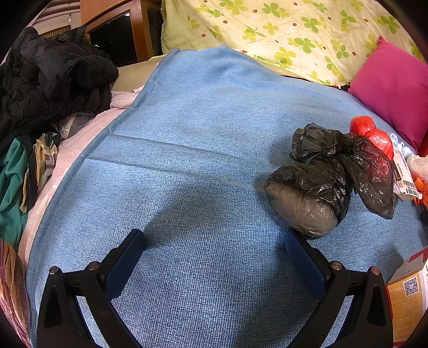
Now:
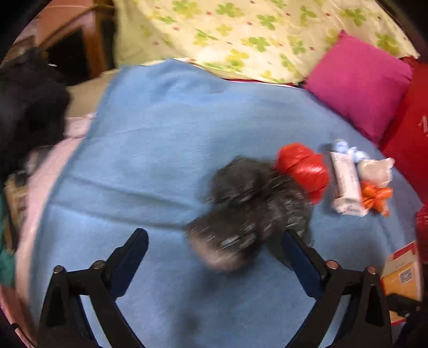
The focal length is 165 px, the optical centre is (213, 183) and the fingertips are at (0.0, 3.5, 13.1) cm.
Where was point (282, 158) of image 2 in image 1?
[358, 125]
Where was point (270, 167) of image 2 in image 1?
[346, 133]
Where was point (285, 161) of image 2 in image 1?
[361, 128]
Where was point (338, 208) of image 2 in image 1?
[400, 188]
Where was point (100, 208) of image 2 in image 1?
[150, 160]
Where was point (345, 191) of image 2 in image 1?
[403, 175]
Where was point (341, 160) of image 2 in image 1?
[395, 150]
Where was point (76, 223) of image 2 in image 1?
[115, 175]
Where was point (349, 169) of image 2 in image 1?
[402, 159]
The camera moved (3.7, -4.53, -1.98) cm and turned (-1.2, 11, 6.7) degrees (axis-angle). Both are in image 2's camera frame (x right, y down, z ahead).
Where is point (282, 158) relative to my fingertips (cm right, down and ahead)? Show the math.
Same point in image 1: (358, 125)
Lens distortion: too large to triangulate
Depth by eye: about 14.1 cm
Right of the camera: about 6.3 cm
Down from the camera: about -2.3 cm
Offset = (right, down, depth) - fingertips = (6.3, -2.3, 14.1) - (0.0, 3.5, 13.1) = (6.3, -5.8, 1.0) cm
Between the fingers? no
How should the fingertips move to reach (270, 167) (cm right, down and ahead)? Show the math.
Same point in image 1: (346, 133)
Lens distortion: too large to triangulate
Depth by eye: about 14.7 cm
Right of the camera: about 5.3 cm
Down from the camera: about -1.5 cm
Offset = (right, down, depth) - fingertips = (5.3, -1.5, 14.7) - (0.0, 3.5, 13.1) = (5.3, -5.0, 1.6) cm
Between the fingers? no
